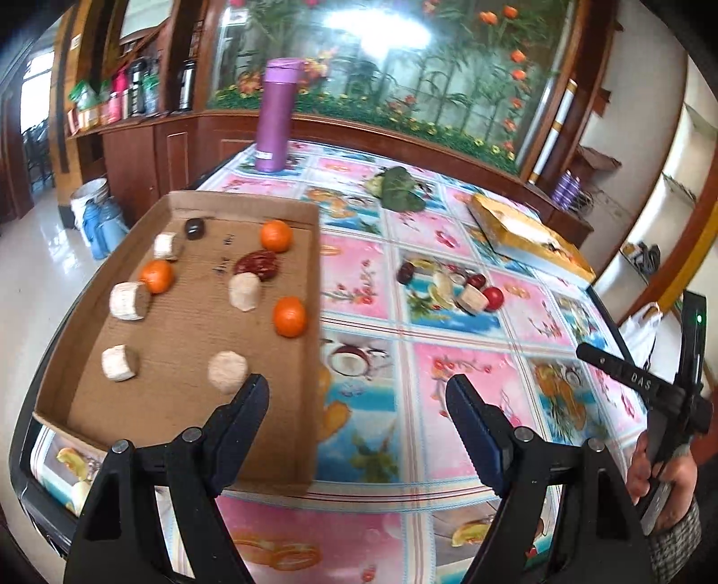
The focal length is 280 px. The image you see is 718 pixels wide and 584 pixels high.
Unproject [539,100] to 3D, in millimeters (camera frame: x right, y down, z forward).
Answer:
(1019, -1129, 976)

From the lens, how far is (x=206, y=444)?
6.6 centimetres

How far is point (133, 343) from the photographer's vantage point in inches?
6.68

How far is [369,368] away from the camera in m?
0.221

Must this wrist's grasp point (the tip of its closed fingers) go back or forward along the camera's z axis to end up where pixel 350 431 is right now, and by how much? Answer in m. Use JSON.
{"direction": "forward", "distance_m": 0.048}

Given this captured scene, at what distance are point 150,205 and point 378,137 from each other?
127.7cm

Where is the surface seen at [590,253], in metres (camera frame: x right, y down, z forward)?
(1.493, -0.313, 1.280)

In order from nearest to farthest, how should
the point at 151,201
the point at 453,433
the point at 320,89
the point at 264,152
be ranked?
the point at 453,433
the point at 264,152
the point at 320,89
the point at 151,201

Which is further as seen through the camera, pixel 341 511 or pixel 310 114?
pixel 310 114

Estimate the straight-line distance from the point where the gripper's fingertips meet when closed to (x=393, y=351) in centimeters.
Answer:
11.3

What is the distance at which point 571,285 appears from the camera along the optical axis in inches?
17.74

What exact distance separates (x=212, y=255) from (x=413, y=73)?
1351mm

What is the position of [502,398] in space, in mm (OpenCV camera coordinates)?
(138, 92, 225)

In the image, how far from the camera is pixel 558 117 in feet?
3.380

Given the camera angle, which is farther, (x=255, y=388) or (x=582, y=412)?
(x=582, y=412)

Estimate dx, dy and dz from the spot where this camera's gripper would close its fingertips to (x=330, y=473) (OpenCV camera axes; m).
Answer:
(-0.017, 0.076, 0.024)

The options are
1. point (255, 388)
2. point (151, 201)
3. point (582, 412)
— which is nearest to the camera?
point (255, 388)

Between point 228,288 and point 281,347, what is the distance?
81 mm

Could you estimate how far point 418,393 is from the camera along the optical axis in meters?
0.214

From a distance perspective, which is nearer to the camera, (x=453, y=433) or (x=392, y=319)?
(x=453, y=433)

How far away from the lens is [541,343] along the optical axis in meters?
0.298

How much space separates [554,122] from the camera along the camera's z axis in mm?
998

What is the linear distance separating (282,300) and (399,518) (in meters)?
0.180

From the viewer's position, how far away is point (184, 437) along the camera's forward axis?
67 mm

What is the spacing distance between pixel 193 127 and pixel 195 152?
148 mm

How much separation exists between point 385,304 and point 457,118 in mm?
1384

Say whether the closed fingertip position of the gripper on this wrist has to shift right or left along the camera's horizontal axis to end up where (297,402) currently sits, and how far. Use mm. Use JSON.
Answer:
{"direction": "left", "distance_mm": 42}
